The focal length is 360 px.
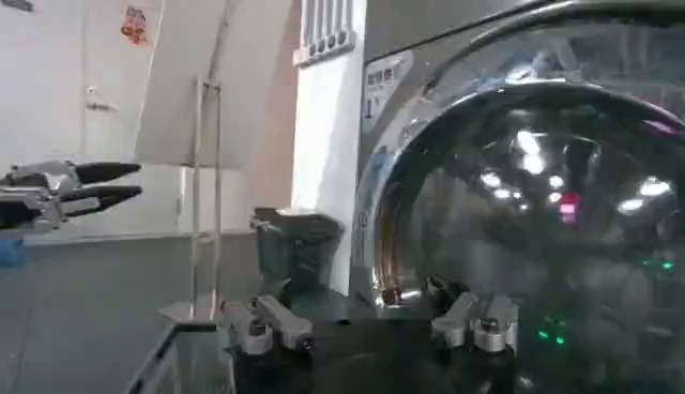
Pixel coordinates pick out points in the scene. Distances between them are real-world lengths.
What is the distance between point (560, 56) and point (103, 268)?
2.64m

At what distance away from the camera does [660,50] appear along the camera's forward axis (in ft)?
1.08

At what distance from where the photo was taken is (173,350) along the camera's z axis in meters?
0.88

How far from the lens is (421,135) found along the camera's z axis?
1.759 ft

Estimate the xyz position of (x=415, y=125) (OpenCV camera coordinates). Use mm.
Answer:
(104, -118, 535)

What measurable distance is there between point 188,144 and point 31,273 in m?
1.41

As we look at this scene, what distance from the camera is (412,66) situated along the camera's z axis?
55.5 cm

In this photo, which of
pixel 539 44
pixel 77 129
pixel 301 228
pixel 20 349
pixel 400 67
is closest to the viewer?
pixel 539 44

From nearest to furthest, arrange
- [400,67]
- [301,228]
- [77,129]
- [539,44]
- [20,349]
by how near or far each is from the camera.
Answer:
[539,44], [400,67], [20,349], [301,228], [77,129]

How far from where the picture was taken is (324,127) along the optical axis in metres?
2.04

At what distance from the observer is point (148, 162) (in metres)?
1.43

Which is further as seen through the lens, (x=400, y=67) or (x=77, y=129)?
(x=77, y=129)

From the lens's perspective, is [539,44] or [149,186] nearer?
[539,44]

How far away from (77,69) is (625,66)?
339.1 cm

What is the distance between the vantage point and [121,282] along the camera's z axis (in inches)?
78.91

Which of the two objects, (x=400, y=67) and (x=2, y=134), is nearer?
(x=400, y=67)

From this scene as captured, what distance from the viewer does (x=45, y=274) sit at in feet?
6.65

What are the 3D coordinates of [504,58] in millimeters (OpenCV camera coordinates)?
(197, -181, 439)

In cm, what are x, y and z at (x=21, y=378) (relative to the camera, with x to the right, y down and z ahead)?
(-96.4, 51.7, 104.6)

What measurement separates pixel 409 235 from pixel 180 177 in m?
2.96

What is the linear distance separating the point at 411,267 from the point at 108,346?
4.034ft

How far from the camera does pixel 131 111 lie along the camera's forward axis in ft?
9.39

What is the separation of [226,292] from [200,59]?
1179 millimetres
